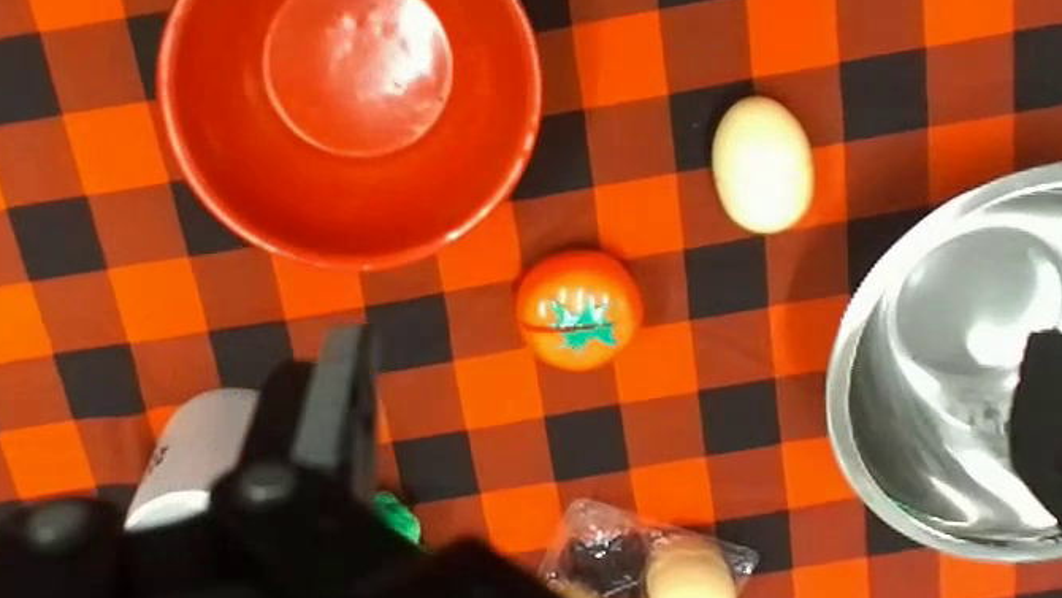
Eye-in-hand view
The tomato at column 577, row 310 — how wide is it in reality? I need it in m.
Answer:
The tomato at column 577, row 310: about 0.059 metres.
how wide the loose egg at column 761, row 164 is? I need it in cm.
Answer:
Somewhere near 4.4 centimetres.
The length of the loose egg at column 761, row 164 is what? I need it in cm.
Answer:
It comes to about 6.4 centimetres.
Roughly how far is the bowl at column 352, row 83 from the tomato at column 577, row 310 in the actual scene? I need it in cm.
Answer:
Around 15.1 centimetres, point to point.
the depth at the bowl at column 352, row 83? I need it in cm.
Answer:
Roughly 54.7 centimetres.
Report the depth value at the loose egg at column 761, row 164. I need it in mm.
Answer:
Somewhere near 519 millimetres.
